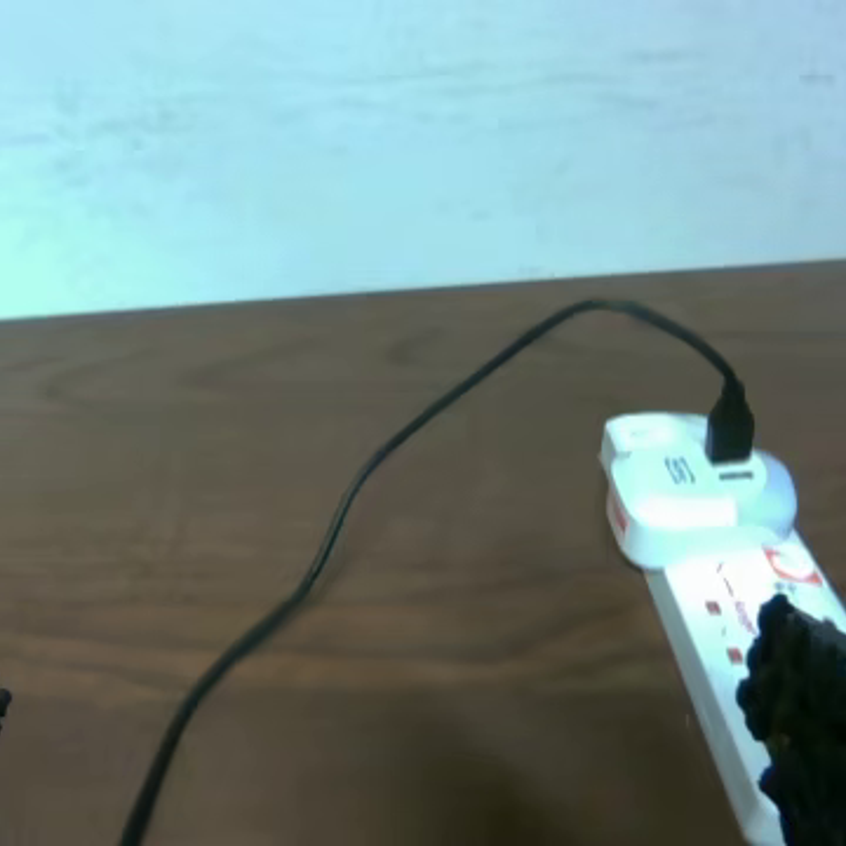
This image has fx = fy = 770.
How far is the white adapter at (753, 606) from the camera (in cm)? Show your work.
Physical span ≈ 7.0 cm
Opposite edges: (671, 642), (824, 576)
Span in pixels = √((824 - 671)² + (642 - 576)²) = 167 px
Depth = focal length · physical span / span in pixels = 770 · 7.0 / 167 = 32.3 cm
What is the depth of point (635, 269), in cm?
57.2
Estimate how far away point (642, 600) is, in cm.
33.5
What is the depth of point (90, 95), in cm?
51.6
